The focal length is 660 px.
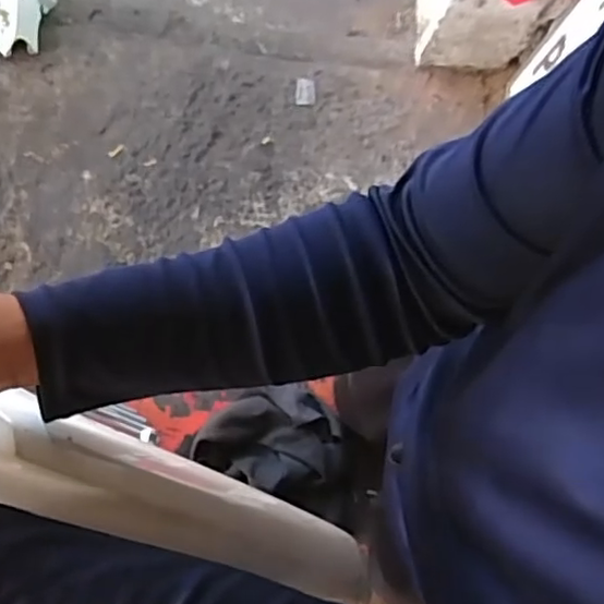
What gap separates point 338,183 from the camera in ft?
5.43

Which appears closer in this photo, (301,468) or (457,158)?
(457,158)

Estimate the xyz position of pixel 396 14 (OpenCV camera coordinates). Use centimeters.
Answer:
(20.1, -69.3, 183.9)

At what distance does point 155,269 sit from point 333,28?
62.77 inches

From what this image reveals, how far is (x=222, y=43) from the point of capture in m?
1.72

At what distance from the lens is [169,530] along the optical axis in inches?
14.99

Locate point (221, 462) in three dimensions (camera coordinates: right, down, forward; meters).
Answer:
(-0.121, 0.237, 0.952)

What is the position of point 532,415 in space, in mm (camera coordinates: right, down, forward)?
(100, 54, 326)

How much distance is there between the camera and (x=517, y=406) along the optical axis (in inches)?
13.27

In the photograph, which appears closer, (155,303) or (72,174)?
(155,303)

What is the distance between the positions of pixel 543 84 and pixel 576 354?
0.13 m

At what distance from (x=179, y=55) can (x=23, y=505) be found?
149.8 cm

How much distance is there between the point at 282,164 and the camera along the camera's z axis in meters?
1.65

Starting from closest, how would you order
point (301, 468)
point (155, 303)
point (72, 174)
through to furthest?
point (155, 303) → point (301, 468) → point (72, 174)

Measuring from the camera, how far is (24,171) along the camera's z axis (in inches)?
59.36

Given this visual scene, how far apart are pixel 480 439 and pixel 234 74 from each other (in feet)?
4.87

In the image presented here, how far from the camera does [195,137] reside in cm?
162.2

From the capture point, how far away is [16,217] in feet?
4.83

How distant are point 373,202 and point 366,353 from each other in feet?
0.28

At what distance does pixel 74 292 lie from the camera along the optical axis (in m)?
0.32

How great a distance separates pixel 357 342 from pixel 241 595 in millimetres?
159

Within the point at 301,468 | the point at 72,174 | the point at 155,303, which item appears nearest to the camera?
the point at 155,303
